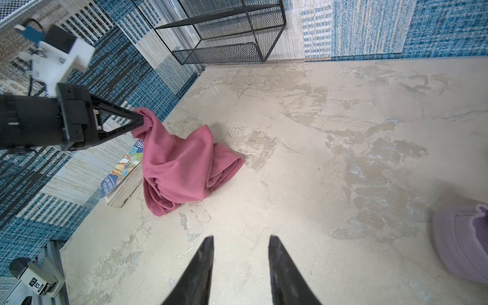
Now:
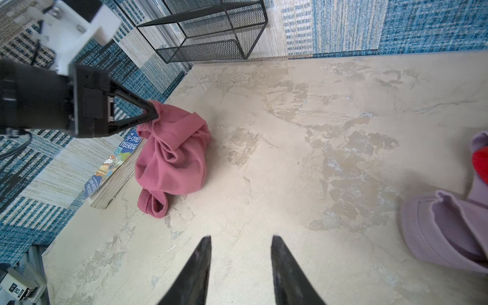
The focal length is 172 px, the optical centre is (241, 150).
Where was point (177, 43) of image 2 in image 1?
[192, 45]
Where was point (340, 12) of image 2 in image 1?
[362, 15]
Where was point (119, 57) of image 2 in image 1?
[135, 59]
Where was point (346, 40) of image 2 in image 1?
[368, 43]
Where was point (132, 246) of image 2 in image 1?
[149, 247]
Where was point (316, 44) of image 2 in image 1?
[335, 46]
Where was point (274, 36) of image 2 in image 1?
[291, 38]
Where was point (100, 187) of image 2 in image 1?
[117, 186]
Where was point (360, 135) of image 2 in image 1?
[385, 142]
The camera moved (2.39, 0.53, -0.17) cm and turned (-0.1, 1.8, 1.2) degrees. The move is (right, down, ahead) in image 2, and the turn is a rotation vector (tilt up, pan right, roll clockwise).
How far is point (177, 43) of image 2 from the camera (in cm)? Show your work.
Same point in image 1: (192, 45)
Lens distortion: small, but non-square pixels can throw off triangulation
Depth ≈ 62.2 cm
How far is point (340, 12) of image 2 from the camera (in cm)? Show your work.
Same point in image 1: (362, 15)
Lens distortion: small, but non-square pixels can throw off triangulation
Depth ≈ 34.4 cm
